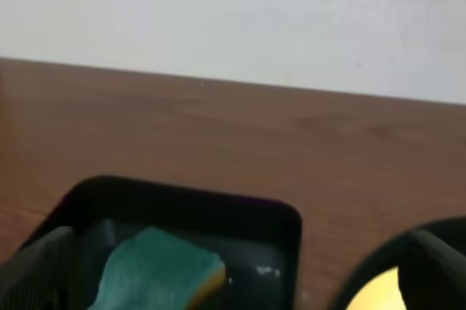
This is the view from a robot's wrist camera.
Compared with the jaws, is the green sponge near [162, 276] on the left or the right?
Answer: Left.
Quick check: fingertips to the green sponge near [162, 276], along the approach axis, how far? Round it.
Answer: Approximately 0.14 metres.
